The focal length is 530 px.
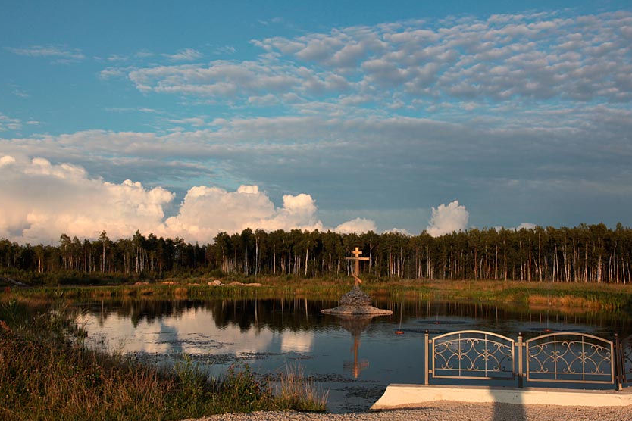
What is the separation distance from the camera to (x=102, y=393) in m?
8.81

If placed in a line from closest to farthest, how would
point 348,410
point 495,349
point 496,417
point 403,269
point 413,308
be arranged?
point 496,417
point 348,410
point 495,349
point 413,308
point 403,269

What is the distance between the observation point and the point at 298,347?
1858 centimetres

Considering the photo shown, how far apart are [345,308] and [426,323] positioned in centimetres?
560

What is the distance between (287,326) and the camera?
2456cm

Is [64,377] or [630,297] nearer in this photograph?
[64,377]

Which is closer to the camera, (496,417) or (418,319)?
(496,417)

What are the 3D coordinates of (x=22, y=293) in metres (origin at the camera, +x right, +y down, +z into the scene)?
(-18.04, 5.13, 33.37)

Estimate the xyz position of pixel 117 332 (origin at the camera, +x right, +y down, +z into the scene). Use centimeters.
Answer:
(-823, 509, 2229)

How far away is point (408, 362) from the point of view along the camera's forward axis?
51.4 feet

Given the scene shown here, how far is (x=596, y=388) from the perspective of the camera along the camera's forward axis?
39.2 feet

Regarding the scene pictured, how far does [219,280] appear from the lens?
5517 centimetres

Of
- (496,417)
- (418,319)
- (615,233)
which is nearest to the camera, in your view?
(496,417)

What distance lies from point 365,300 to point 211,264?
5265 cm

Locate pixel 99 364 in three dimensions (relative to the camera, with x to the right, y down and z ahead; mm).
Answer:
(-4523, 3237, 11254)

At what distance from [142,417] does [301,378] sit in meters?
4.49

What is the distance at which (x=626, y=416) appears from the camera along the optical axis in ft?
25.6

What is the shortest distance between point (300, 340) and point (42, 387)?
40.4 feet

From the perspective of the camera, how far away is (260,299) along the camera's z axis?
4123 centimetres

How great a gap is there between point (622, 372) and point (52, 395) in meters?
9.20

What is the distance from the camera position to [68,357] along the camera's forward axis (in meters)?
10.9

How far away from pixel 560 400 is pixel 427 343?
7.64 feet

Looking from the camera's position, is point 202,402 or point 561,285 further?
point 561,285
